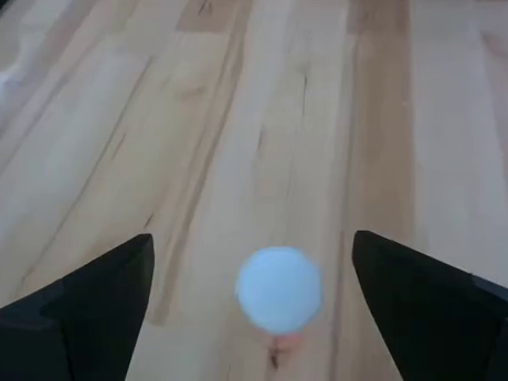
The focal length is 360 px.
Relative to my fingertips, how far to the side is the white cap in mm? Format: JSON Positive means right.
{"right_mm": 8}

To point my fingers straight at the white cap, up or down in my image? Format: JSON
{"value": "down"}

